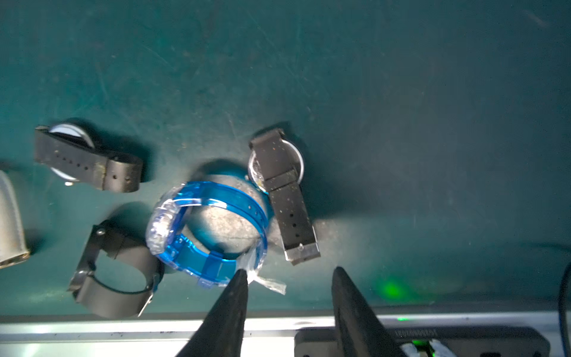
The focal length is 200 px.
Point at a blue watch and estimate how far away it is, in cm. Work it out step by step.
Pixel: (169, 244)
Opposite edges: (160, 200), (262, 264)
Apparent size = √((262 - 160)² + (264 - 200)²) = 120 px
Actual size ≈ 7.7 cm
Depth = focal length × actual size / apparent size = 200 × 7.7 / 120 = 12.8 cm
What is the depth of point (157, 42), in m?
0.136
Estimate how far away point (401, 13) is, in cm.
12.9
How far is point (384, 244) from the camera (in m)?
0.157
